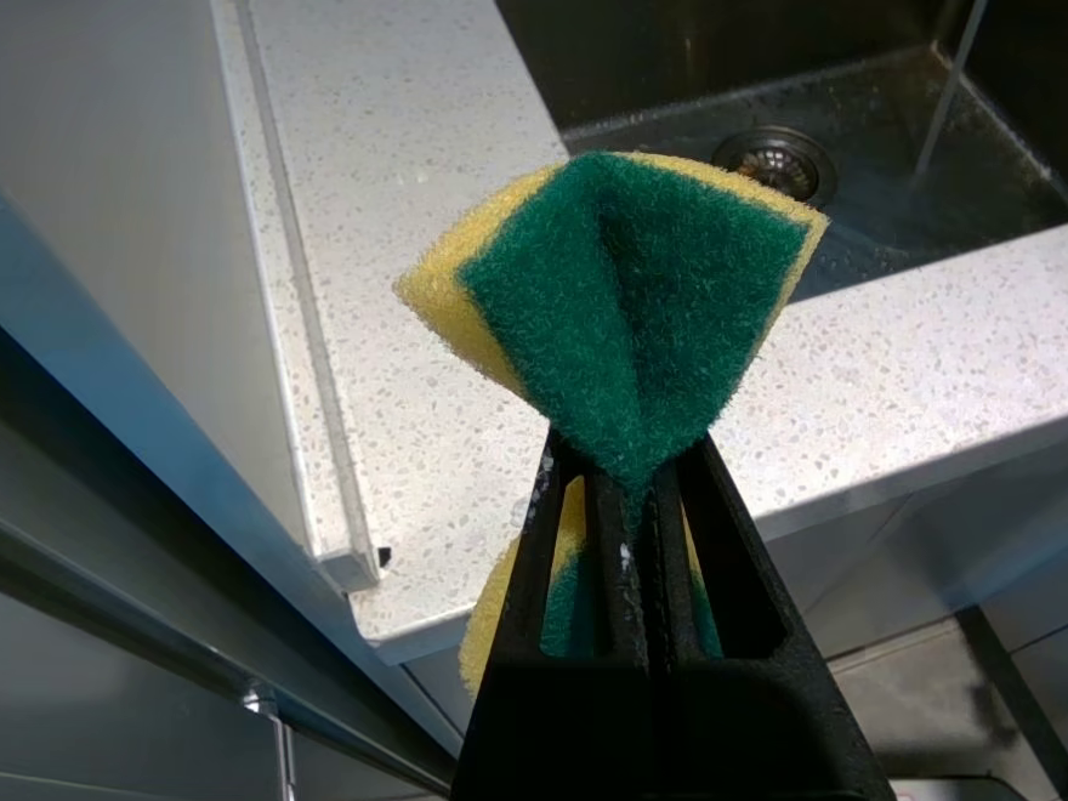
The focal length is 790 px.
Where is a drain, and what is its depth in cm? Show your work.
Location: (773, 153)
Opposite edges: (730, 137), (835, 181)
Size in pixels = √((835 − 730)² + (181 − 137)²) = 114 px
Real size ≈ 11.0 cm
Distance from the camera = focal length × real size ÷ size in pixels = 790 × 11.0 ÷ 114 = 76.2 cm
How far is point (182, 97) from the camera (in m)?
0.31
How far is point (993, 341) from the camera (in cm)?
37.8
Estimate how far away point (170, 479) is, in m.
0.21
